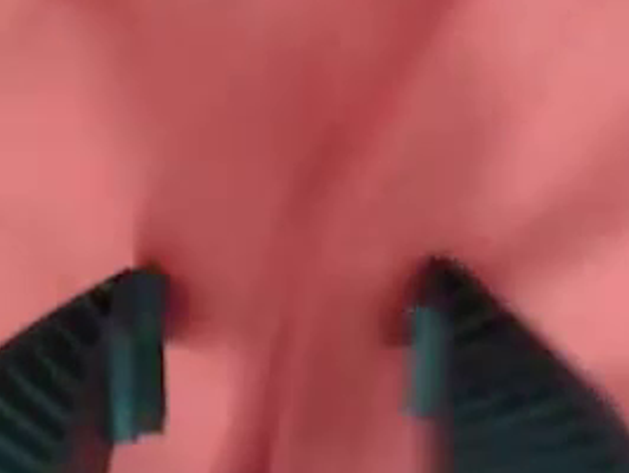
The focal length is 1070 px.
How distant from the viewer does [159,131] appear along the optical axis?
11.7 centimetres

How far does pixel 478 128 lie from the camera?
0.121 m

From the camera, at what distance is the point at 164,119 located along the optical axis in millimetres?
116

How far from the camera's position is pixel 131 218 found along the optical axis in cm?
12.2

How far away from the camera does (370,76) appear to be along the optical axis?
11.7 centimetres
